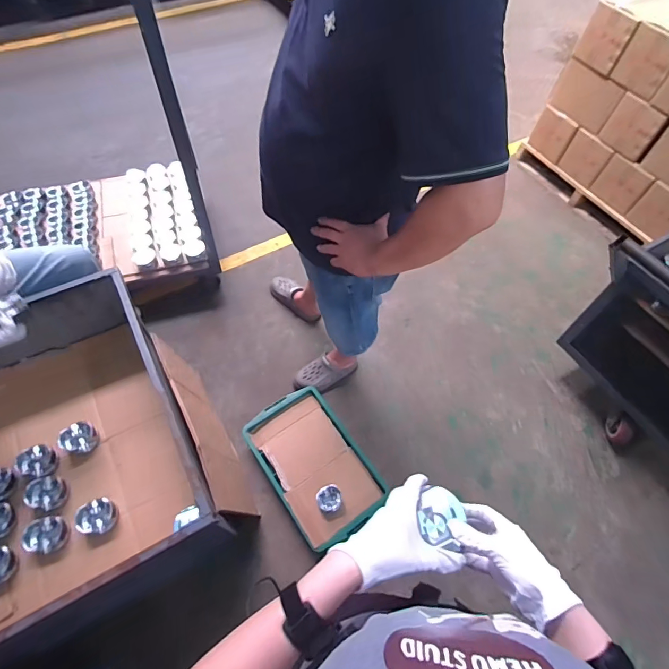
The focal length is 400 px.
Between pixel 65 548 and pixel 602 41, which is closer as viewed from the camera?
pixel 65 548

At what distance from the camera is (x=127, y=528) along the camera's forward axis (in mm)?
1016

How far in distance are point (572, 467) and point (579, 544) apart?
261mm

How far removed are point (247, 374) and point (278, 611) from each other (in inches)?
52.30

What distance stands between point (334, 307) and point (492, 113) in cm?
65.3

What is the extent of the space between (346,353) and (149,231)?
1.092m

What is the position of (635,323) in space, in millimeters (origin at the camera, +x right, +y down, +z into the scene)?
(972, -35, 1299)

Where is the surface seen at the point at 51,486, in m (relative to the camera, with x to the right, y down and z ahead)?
(-0.725, 0.390, 1.029)

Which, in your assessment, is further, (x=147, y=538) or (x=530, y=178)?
(x=530, y=178)

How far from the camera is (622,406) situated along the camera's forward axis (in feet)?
4.715

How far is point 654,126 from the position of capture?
1767 mm

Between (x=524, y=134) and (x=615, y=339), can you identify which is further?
(x=524, y=134)

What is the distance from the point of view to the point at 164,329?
5.580 ft

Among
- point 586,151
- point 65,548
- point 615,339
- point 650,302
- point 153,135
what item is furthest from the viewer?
point 153,135

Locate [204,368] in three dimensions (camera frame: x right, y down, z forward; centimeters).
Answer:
(-54.4, 14.3, 167.7)

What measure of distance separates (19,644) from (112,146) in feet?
7.465

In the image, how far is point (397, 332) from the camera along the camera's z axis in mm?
1840

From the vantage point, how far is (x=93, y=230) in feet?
5.798

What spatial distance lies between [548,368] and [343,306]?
43.59 inches

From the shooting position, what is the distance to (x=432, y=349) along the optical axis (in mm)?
1747

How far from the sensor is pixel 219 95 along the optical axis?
90.61 inches

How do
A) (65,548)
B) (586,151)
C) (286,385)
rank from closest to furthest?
(65,548) < (286,385) < (586,151)

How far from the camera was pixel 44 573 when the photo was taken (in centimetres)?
93.9
